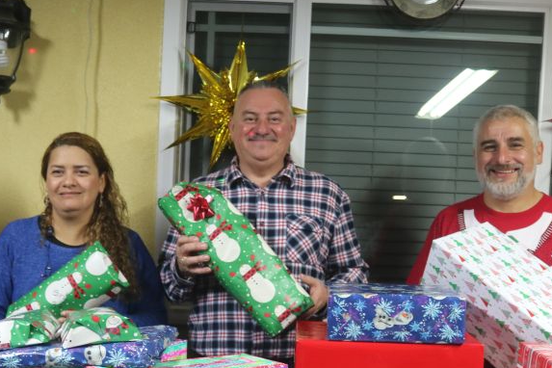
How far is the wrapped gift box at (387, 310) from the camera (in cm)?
168.9
